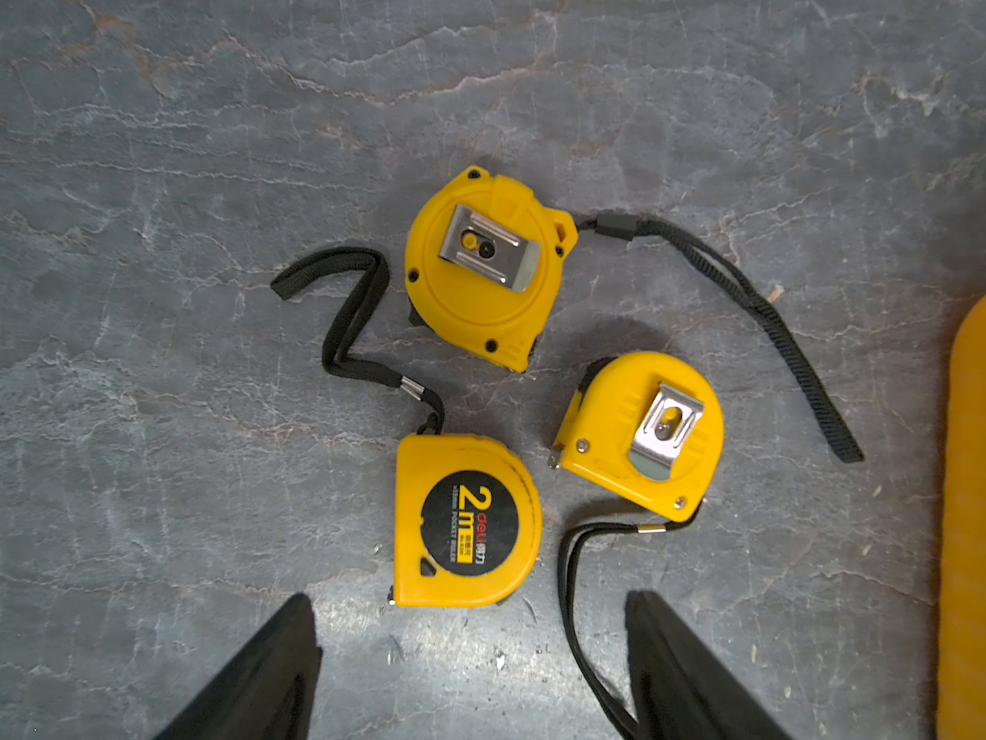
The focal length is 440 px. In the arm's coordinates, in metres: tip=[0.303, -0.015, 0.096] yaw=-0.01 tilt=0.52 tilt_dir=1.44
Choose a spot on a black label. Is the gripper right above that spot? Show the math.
Black label: pixel (470, 521)
Where the gripper would land: (454, 534)
Gap right in the picture ≈ 0.005 m
Gap up in the picture ≈ 0.004 m
Picture right, in the arm's axes = (cos(yaw), sin(yaw)) = (cos(-0.01), sin(-0.01)) = (1.000, -0.010)
Picture up, in the arm's axes = (-sin(yaw), cos(yaw)) = (0.010, 1.000)
Move = gap right × picture right + gap up × picture up = 0.005 × (1.000, -0.010) + 0.004 × (0.010, 1.000) = (0.005, 0.004) m
Target = tip + move = (0.303, -0.015) + (0.005, 0.004) = (0.308, -0.011) m
Length of the move = √(0.005² + 0.004²) = 0.006 m
Lined up (within 0.02 m)? 0.006 < 0.02, so yes
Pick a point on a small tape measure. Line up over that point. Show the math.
Small tape measure: pixel (492, 243)
Where the gripper would land: (454, 534)
Gap right in the picture ≈ 0.013 m
Gap up in the picture ≈ 0.097 m
Picture right, in the arm's axes = (cos(yaw), sin(yaw)) = (cos(-0.01), sin(-0.01)) = (1.000, -0.010)
Picture up, in the arm's axes = (-sin(yaw), cos(yaw)) = (0.010, 1.000)
Move = gap right × picture right + gap up × picture up = 0.013 × (1.000, -0.010) + 0.097 × (0.010, 1.000) = (0.014, 0.097) m
Target = tip + move = (0.303, -0.015) + (0.014, 0.097) = (0.317, 0.082) m
Length of the move = √(0.014² + 0.097²) = 0.098 m
Lined up before moving (within 0.02 m)? 0.098 ≥ 0.02, so no
